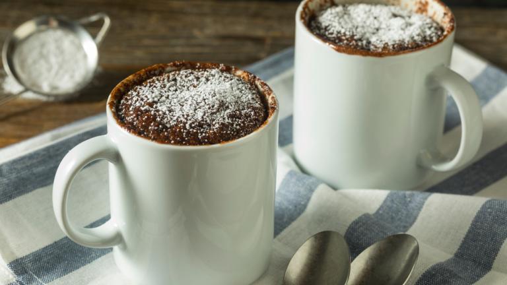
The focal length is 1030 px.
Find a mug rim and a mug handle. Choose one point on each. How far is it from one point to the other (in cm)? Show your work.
Mug rim: pixel (181, 66), depth: about 55.7 cm
Mug handle: pixel (65, 184), depth: about 50.7 cm
Difference across the image: about 8.2 cm
Depth difference = 55.7 - 50.7 = 5.0 cm
Total distance = sqrt(difference across the image^2 + depth difference^2) = sqrt(8.2^2 + 5.0^2) = 9.6 cm
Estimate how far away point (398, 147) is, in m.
0.622
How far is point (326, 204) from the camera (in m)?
0.606
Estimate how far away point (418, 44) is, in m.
0.601
